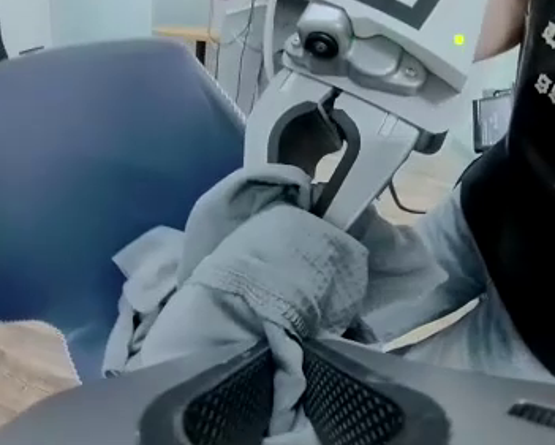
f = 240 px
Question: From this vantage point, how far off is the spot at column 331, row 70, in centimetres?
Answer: Approx. 11.3 cm.

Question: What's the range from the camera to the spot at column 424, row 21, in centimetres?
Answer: Approx. 7.3 cm.

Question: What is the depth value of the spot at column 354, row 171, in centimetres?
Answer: Approx. 11.7 cm.

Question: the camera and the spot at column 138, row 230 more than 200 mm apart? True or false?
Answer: True.

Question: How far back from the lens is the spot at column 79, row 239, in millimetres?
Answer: Approx. 255 mm.

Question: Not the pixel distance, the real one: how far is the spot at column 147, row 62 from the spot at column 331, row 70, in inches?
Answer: Approx. 10.0 in.

